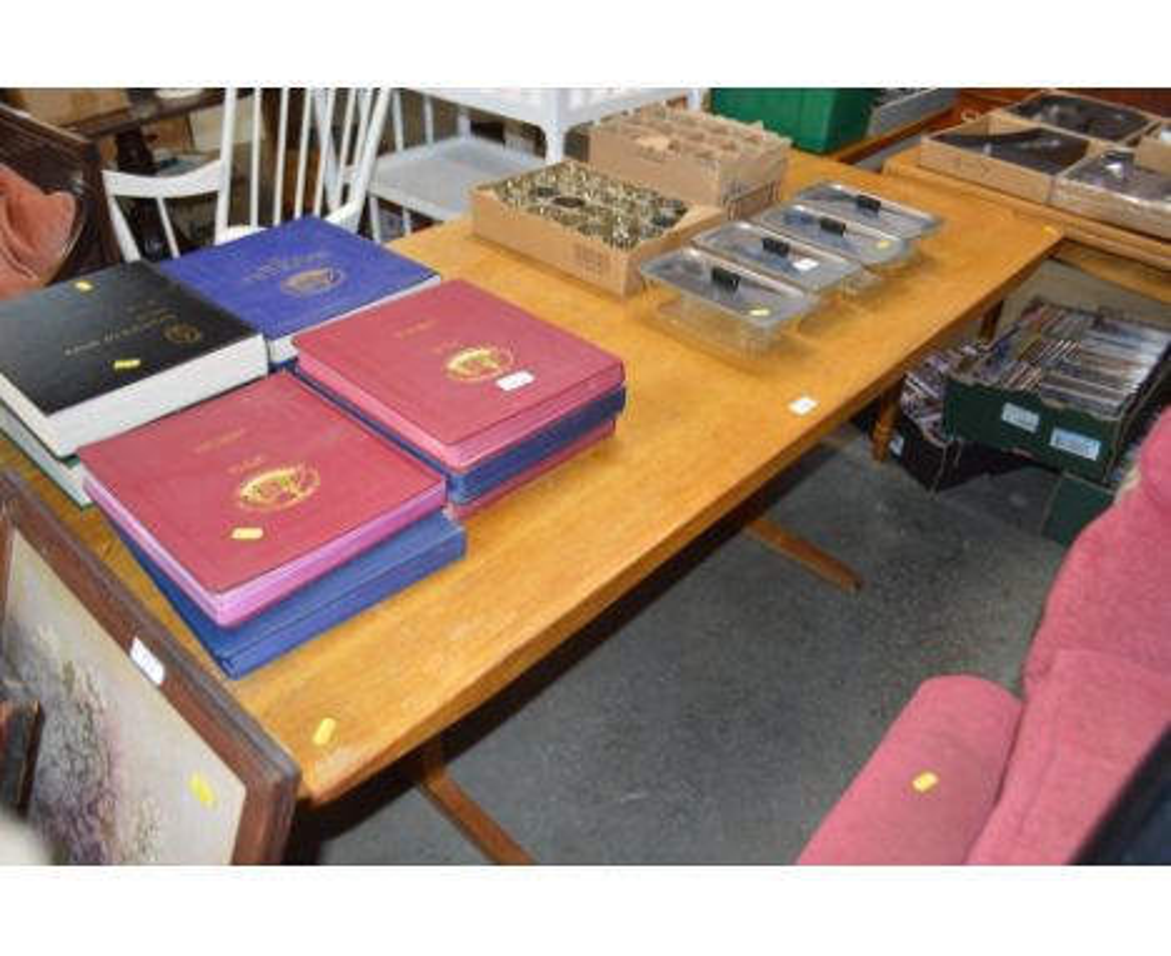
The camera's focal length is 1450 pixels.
In this picture, how far from the camera is the cardboard box at column 579, row 244? Answer in a sentence.
The cardboard box at column 579, row 244 sits 7.4 feet from the camera.
Depth estimate for the black crate of items at column 929, row 434, please. Answer in a sentence.
The distance from the camera to the black crate of items at column 929, row 434 is 10.0 feet.
From the camera, how far is the plastic box lid at column 784, row 259? Answer in a sentence.
From the lens, the plastic box lid at column 784, row 259 is about 7.4 feet away.
What distance separates the clear plastic storage box at column 726, row 301 from the camera? Answer in a sentence.
The camera sees the clear plastic storage box at column 726, row 301 at a depth of 6.9 feet.
